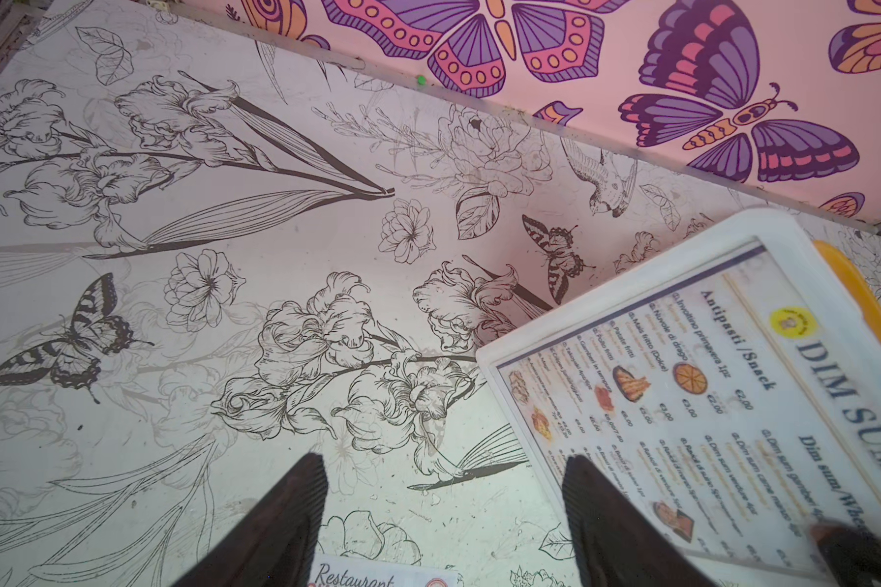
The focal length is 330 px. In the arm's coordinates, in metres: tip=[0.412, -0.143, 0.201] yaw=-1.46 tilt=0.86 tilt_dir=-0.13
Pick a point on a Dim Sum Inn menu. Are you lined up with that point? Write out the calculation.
Dim Sum Inn menu: at (701, 393)
Spot straight below the gripper: (386, 439)
Error right in the picture: about 0.143 m
Error up in the picture: about 0.024 m
Picture right, in the arm's axes = (cos(yaw), sin(yaw)) = (cos(-1.46), sin(-1.46)) = (0.111, -0.994)
Picture up, in the arm's axes = (-sin(yaw), cos(yaw)) = (0.994, 0.111)
Move = error right * picture right + error up * picture up = 0.143 * (0.111, -0.994) + 0.024 * (0.994, 0.111) = (0.040, -0.139) m
Target = tip + move = (0.412, -0.143) + (0.040, -0.139) = (0.452, -0.282) m
Distance to move = sqrt(0.040^2 + (-0.139)^2) = 0.145 m
Lined up (within 0.02 m)? 0.145 >= 0.02, so no
